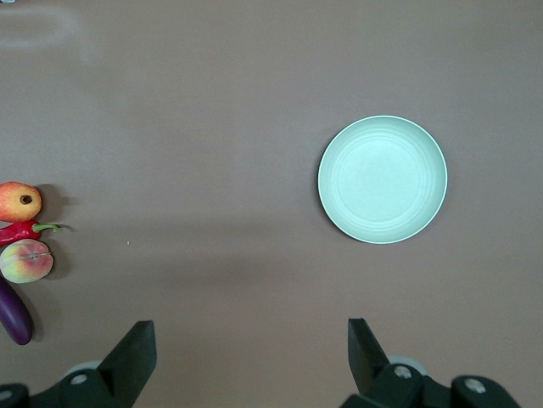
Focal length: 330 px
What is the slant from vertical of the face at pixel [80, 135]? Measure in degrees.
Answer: 90
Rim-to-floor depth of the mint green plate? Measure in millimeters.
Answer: 16
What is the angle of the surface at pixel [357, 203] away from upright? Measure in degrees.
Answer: 89
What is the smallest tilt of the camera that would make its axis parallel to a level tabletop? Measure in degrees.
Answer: 85
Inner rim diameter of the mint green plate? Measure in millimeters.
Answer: 212
